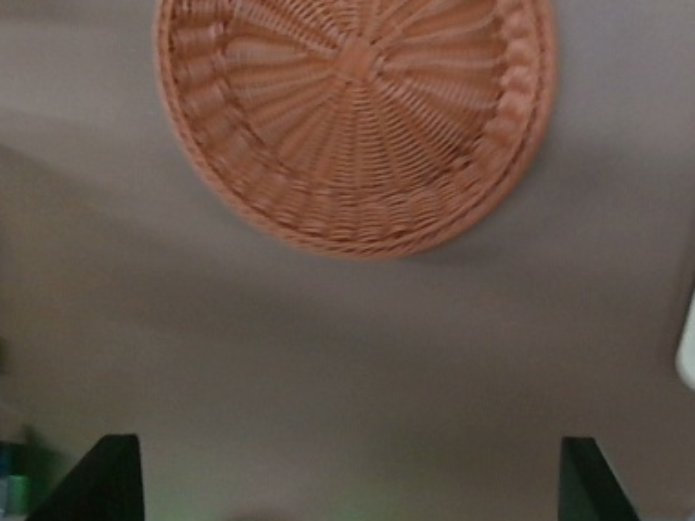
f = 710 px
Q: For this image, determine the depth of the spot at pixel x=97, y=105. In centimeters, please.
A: Roughly 61.8 cm
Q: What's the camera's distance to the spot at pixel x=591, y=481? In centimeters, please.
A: Roughly 12.4 cm
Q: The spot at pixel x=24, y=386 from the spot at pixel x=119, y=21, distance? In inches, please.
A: Roughly 15.3 in
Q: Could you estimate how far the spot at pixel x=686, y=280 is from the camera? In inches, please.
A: Roughly 21.5 in
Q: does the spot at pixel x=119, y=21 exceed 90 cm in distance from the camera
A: No
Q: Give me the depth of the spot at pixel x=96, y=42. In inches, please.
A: Roughly 23.5 in
